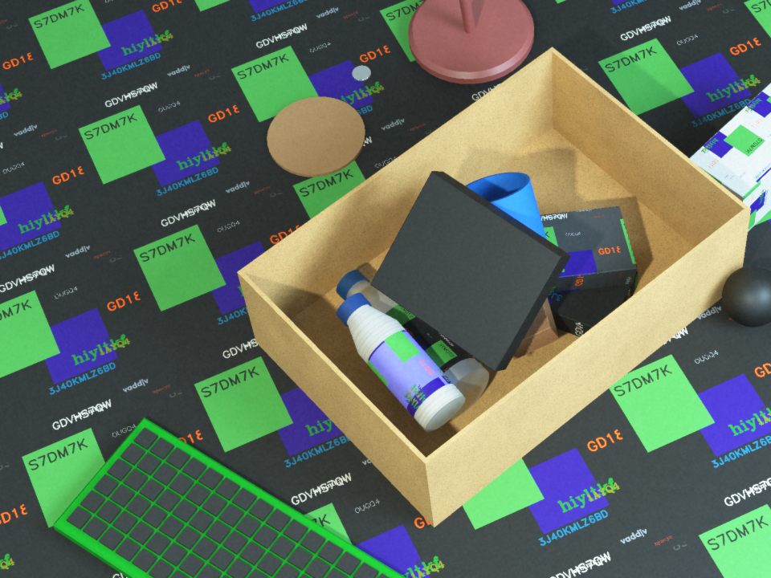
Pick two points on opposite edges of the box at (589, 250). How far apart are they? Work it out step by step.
Physical size ≈ 7.5 cm
Edges: (585, 210), (594, 287)
Apparent size = √((594 - 585)² + (287 - 210)²) = 78 px
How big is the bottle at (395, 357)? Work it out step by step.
Physical size ≈ 14.0 cm
Edges: (346, 300), (449, 419)
Apparent size = √((449 - 346)² + (419 - 300)²) = 157 px
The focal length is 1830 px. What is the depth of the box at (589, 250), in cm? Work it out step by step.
Depth = focal length · physical size / apparent size = 1830 · 7.5 / 78 = 176.0 cm
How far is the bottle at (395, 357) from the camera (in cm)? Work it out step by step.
Depth = focal length · physical size / apparent size = 1830 · 14.0 / 157 = 163.2 cm
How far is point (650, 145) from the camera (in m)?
1.695
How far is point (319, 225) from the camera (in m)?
1.666
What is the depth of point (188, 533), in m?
1.609
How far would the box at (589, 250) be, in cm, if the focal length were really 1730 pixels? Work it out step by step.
Depth = focal length · physical size / apparent size = 1730 · 7.5 / 78 = 166.3 cm
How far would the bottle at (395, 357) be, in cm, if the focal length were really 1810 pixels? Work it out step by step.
Depth = focal length · physical size / apparent size = 1810 · 14.0 / 157 = 161.4 cm
